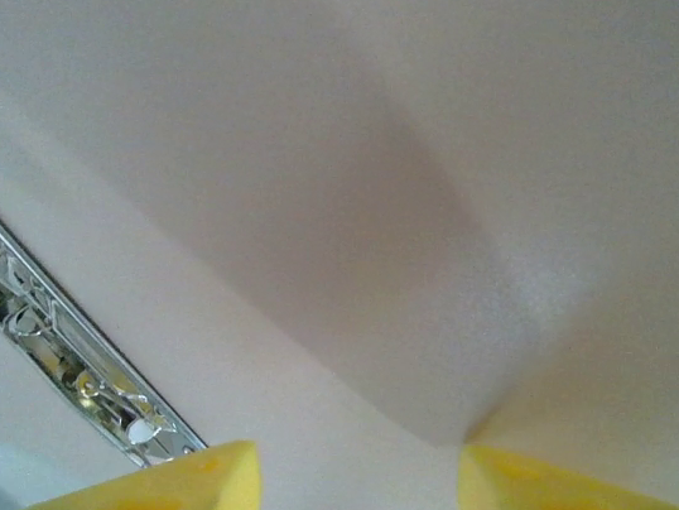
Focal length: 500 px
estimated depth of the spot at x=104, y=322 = 5.6 in.
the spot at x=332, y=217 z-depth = 3.1 in.
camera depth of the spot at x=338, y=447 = 4.7 in.
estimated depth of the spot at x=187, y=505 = 2.6 in.
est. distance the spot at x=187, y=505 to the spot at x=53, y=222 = 3.3 in.
